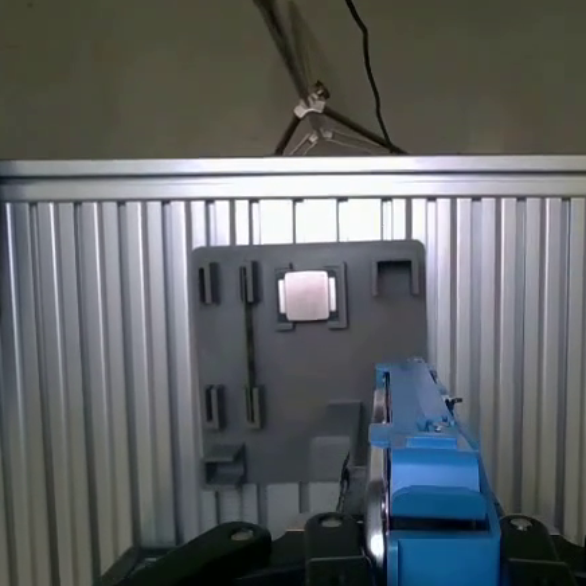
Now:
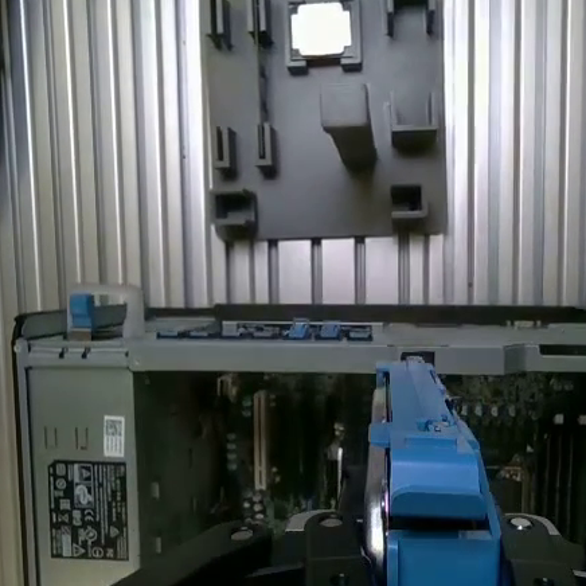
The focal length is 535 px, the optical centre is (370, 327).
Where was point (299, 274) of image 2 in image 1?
[287, 512]
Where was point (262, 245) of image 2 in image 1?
[251, 488]
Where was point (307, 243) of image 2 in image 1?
[295, 486]
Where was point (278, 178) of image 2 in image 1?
[266, 429]
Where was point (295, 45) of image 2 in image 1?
[282, 309]
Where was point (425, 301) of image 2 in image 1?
hidden
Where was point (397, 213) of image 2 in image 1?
hidden
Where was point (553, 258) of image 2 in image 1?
[530, 503]
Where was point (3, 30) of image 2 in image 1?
out of view
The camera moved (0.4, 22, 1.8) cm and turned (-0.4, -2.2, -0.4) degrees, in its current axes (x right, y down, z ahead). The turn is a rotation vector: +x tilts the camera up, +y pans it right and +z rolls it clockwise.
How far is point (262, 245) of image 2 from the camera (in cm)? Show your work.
In image 1: (251, 488)
Lens distortion: small
Without the rotation = (251, 488) rotated by (0.4, 2.2, 0.4) degrees = (272, 482)
Shift in y = 482 - 245 = 237 px
Pixels from centre = 482 - 327 = 155 px
Depth = (focal length * move down - pixels from centre * move ahead) / shift = (535 * 22 - 155 * 1.8) / 237 = (11770 - 279) / 237 = 11491 / 237 = 48.5 cm
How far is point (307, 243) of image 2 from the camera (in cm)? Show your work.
In image 1: (295, 486)
Lens distortion: small
Without the rotation = (295, 486) rotated by (0.4, 2.2, 0.4) degrees = (315, 481)
Shift in y = 481 - 243 = 238 px
Pixels from centre = 481 - 327 = 154 px
Depth = (focal length * move down - pixels from centre * move ahead) / shift = (535 * 22 - 154 * 1.8) / 238 = (11770 - 277.2) / 238 = 11492.8 / 238 = 48.3 cm
